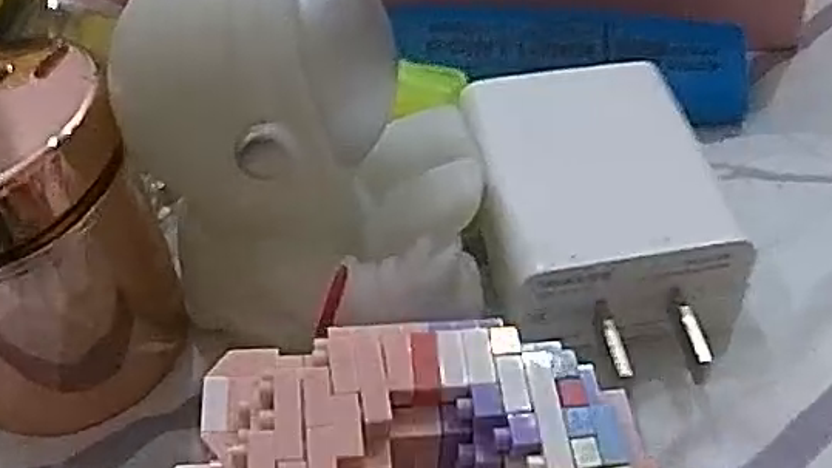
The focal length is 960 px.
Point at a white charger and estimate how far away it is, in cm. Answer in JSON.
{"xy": [607, 198], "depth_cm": 14.5}
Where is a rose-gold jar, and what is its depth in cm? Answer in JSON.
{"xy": [14, 244], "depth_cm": 12.7}
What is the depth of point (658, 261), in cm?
13.7
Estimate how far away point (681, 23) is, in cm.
18.7
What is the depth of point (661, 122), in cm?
15.7
